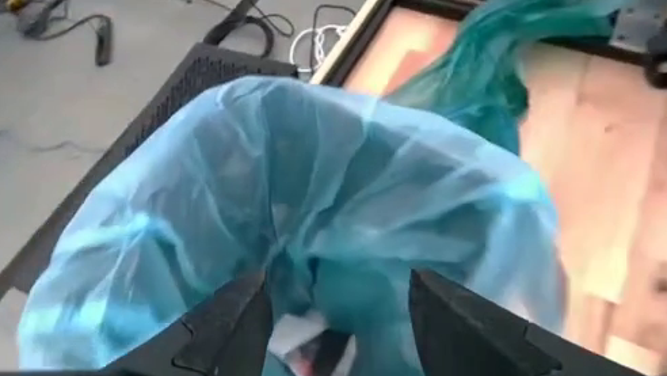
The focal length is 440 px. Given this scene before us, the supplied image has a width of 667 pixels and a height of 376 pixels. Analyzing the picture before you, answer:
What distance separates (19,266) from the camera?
4.491ft

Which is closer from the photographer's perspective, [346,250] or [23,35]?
[346,250]

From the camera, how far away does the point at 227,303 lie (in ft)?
0.266

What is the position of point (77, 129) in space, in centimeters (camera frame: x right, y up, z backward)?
(-101.5, 23.2, -168.7)

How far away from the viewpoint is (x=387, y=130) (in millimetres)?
243

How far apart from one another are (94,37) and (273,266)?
6.985 feet

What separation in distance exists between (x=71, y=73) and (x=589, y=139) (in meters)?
2.021

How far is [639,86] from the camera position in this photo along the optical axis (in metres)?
0.569

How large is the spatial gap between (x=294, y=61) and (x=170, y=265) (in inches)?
65.42

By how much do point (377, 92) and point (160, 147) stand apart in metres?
0.381

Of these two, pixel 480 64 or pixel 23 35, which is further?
pixel 23 35

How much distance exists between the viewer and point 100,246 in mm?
212

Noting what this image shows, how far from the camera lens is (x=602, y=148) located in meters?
0.521

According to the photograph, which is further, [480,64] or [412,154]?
[480,64]

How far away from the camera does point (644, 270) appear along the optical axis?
44.1 centimetres

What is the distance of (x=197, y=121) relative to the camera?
250mm

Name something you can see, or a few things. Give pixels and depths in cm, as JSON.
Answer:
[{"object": "bag", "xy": [315, 168], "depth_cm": 27.0}]

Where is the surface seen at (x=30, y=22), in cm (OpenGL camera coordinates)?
(-148.7, 81.3, -209.2)
